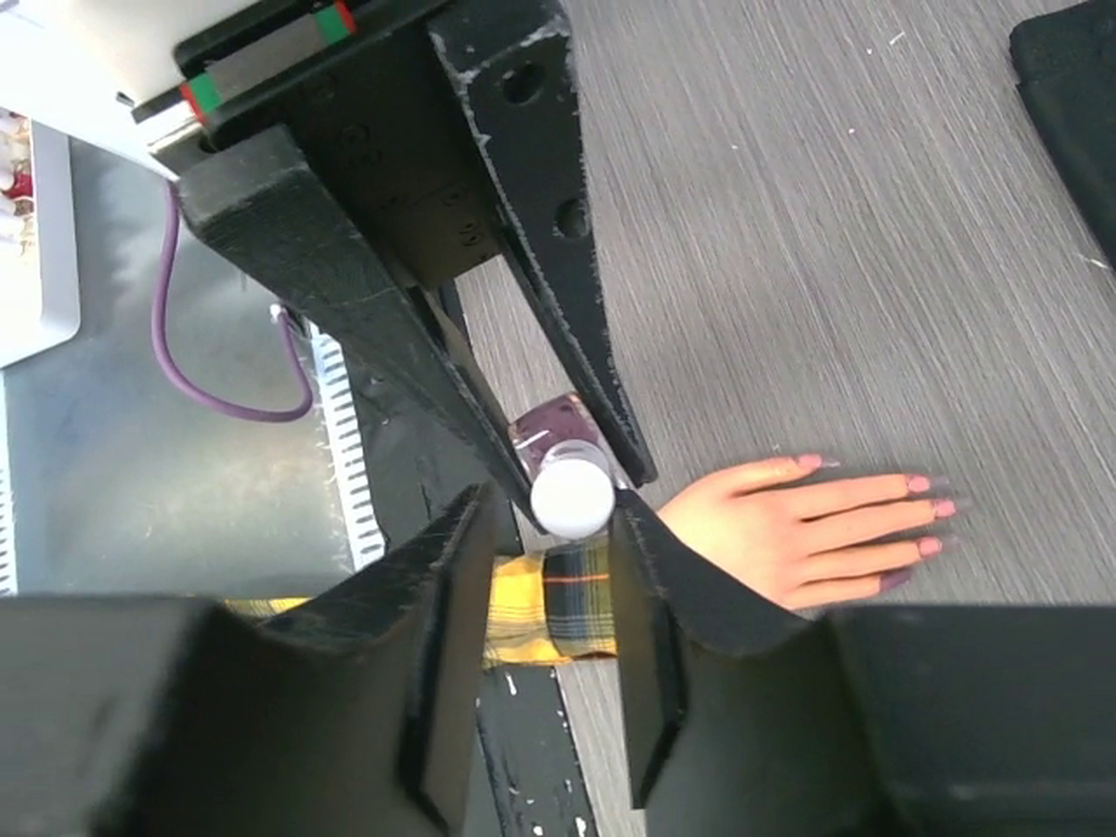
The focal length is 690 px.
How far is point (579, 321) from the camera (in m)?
0.15
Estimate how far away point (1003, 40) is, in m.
0.41
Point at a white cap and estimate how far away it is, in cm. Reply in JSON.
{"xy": [571, 492], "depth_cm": 12.9}
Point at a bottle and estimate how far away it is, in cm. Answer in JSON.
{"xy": [555, 436], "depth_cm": 16.3}
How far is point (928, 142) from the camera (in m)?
0.41
